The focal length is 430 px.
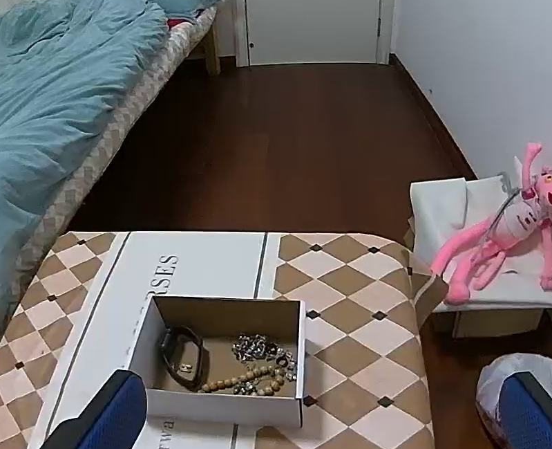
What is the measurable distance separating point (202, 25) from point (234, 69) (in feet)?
2.309

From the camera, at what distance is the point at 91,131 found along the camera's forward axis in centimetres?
88.2

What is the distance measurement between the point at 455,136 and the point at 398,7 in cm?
111.2

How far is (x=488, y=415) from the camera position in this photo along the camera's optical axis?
708 mm

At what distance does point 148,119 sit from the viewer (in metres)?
2.021

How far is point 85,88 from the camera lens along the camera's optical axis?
907mm

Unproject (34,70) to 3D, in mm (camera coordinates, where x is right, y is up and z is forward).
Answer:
(-772, 489, 1130)

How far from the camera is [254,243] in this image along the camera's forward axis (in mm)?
632

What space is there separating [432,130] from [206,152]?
3.249 ft

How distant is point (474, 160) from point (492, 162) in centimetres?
15.7

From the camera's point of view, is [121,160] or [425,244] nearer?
[425,244]

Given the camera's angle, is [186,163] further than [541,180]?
Yes

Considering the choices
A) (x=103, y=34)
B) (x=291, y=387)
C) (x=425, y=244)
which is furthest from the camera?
(x=103, y=34)

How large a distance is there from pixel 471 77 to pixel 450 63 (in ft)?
0.689

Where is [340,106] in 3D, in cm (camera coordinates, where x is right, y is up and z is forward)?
(30.6, 58.2, 202.2)

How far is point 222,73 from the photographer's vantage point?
2.468m

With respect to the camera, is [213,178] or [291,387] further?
[213,178]

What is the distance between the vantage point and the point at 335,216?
1.373 metres

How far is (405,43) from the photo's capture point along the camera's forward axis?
2.155 metres

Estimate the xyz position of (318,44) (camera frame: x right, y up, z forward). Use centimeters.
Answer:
(23.8, 109.4, 242.4)

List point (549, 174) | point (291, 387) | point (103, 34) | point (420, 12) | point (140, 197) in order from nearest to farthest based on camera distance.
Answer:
point (291, 387), point (549, 174), point (103, 34), point (140, 197), point (420, 12)

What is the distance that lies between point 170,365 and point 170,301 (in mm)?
73

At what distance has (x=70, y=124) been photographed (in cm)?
81.4
